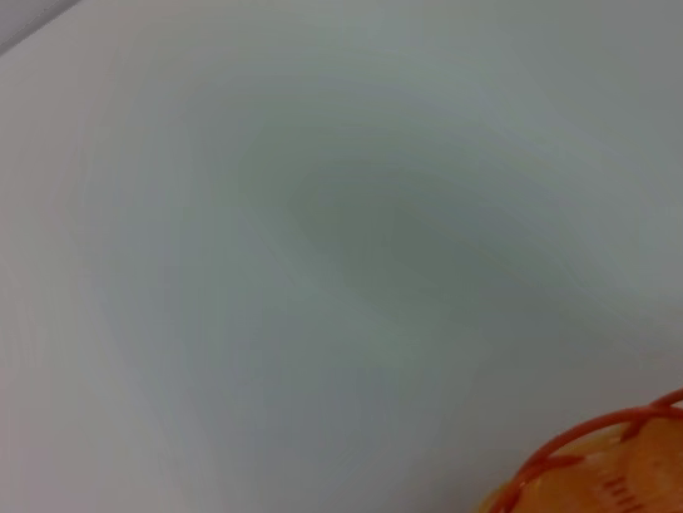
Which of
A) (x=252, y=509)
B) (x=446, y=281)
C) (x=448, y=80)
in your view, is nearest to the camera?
(x=252, y=509)

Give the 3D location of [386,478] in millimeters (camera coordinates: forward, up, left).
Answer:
(227, -66, -13)

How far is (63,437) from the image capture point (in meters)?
0.23

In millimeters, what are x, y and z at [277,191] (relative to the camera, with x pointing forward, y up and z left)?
(279, 24, 23)

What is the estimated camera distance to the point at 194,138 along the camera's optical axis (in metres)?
0.29

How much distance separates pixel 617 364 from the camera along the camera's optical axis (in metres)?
0.25

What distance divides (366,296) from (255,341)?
4.1cm

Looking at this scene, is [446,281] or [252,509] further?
[446,281]

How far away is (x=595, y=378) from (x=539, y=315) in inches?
1.04

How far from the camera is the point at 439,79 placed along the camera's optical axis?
0.31 metres

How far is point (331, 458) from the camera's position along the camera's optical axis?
230mm

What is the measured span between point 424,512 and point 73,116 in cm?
19.4

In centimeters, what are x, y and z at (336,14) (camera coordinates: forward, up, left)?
(32.6, 10.2, 0.2)

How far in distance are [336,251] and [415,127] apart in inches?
2.53

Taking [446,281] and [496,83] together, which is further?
[496,83]

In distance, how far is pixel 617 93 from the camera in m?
0.31

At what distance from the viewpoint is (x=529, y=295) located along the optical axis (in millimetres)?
261

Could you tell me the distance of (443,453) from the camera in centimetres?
23.2

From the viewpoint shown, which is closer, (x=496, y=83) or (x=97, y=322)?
(x=97, y=322)

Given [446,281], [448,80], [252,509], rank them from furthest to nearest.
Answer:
[448,80] → [446,281] → [252,509]

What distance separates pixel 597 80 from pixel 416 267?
0.380ft

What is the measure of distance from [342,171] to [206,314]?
7.6cm

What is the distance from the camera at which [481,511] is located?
222 mm
